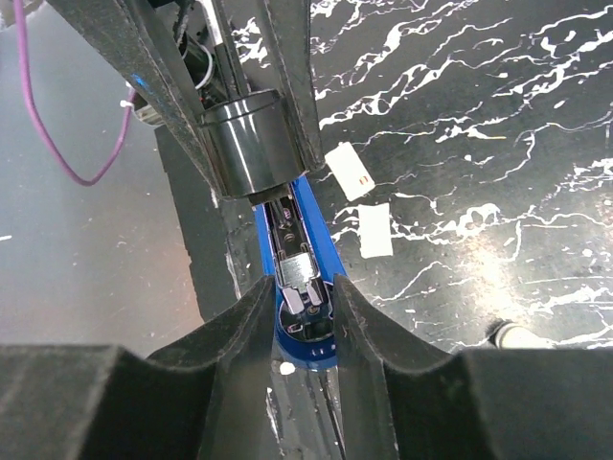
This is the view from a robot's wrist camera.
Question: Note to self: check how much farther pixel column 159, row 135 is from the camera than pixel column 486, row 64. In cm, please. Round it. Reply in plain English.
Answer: In this image, pixel column 159, row 135 is behind pixel column 486, row 64 by roughly 11 cm.

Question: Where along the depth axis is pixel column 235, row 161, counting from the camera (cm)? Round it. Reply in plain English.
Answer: Pixel column 235, row 161 sits 10 cm from the camera.

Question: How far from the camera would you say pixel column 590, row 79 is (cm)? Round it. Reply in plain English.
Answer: From where the picture was taken, pixel column 590, row 79 is about 35 cm away.

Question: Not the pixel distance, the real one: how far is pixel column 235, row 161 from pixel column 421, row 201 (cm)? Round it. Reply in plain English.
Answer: Measured point to point, pixel column 235, row 161 and pixel column 421, row 201 are 31 cm apart.

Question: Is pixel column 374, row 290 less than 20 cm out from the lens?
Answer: No

